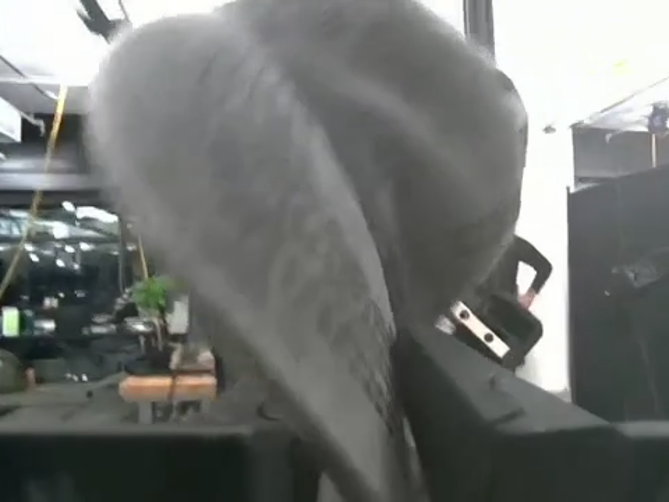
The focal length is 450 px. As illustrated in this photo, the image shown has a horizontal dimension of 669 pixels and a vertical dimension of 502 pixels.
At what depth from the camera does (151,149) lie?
0.08 meters

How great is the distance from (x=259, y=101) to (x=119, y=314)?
4727mm

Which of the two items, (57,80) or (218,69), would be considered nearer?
(218,69)

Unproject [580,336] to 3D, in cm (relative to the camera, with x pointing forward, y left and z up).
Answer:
(289.4, -157.1, -54.8)

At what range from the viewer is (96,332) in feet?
13.22

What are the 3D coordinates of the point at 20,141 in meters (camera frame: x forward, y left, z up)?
(4.312, 3.070, 1.069)

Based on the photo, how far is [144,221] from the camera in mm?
77

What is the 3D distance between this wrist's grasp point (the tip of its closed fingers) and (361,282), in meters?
0.02

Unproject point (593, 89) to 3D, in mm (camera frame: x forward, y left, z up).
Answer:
(3309, -1882, 1172)

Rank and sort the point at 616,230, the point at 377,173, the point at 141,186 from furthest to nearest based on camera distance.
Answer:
the point at 616,230, the point at 377,173, the point at 141,186

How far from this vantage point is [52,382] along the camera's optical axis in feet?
14.98

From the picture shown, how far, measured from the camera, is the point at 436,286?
0.12 metres

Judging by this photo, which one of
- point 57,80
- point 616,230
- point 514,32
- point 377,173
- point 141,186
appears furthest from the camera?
point 57,80

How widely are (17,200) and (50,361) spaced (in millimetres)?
1666

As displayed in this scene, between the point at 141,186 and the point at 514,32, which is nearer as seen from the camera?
the point at 141,186

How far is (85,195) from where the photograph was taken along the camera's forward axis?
4.42 m

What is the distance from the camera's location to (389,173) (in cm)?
10.7

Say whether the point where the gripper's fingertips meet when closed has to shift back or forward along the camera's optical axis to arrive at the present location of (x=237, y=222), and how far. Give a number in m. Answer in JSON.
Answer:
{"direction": "back", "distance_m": 0.027}

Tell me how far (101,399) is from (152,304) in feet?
9.60

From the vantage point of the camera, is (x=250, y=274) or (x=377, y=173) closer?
(x=250, y=274)

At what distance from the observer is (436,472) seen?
0.08m

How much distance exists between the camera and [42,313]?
4.08 m

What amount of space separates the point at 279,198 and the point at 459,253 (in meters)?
0.05

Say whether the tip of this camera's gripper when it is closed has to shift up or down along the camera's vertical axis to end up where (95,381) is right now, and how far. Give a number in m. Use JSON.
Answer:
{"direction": "down", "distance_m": 1.339}

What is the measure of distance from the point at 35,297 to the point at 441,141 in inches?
200.93

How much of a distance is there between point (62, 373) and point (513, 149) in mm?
5442

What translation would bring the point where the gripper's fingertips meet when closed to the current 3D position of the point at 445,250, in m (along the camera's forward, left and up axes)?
(0.006, -0.020, 0.020)
